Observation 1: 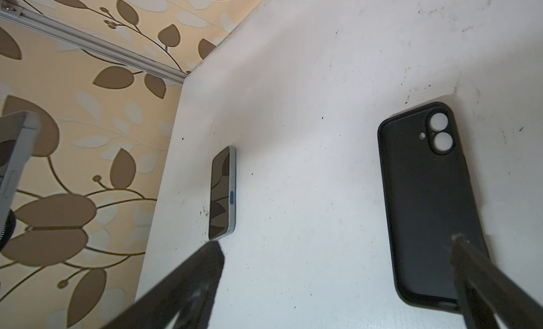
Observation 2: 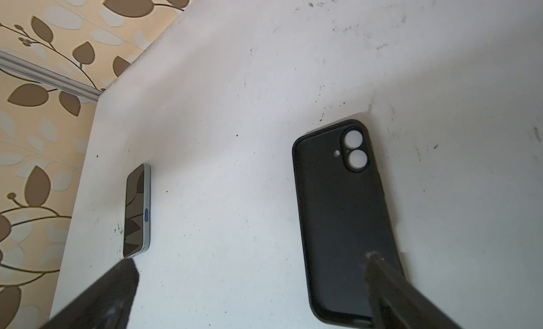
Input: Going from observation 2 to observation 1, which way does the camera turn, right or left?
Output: left
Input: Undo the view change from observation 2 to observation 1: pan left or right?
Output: right
